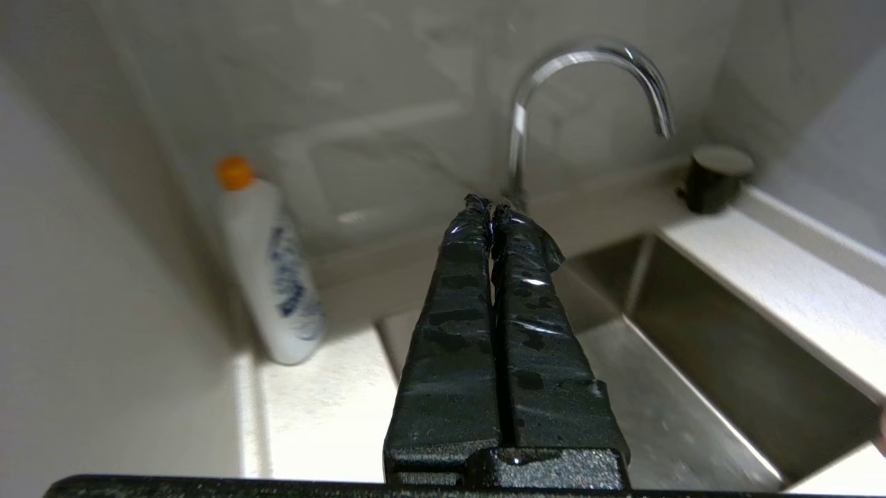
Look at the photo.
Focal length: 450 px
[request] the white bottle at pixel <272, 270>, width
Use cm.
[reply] Something like 7.1 cm.
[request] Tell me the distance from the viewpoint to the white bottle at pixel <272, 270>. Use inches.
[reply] Depth: 19.1 in.
